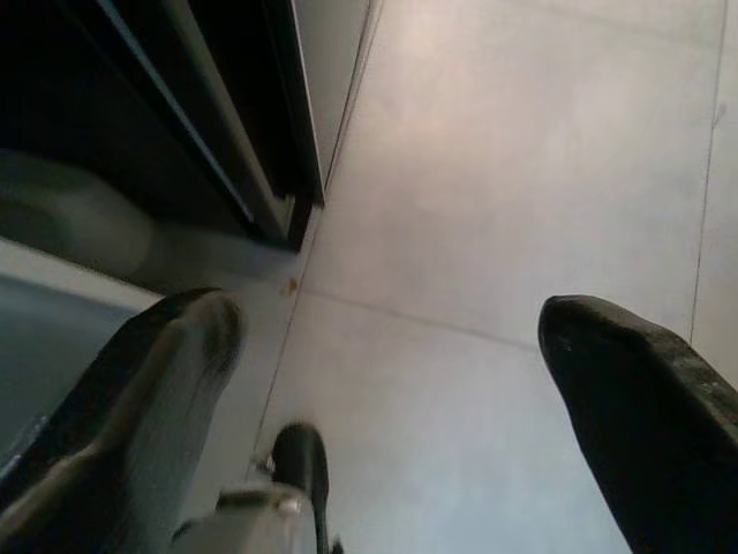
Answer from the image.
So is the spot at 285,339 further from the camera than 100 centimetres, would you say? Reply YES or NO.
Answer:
NO
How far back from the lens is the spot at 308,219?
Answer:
approximately 71 centimetres
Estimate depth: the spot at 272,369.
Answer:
approximately 68 centimetres
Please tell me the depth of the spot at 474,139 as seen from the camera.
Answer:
approximately 74 centimetres
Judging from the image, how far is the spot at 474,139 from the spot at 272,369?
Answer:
approximately 47 centimetres
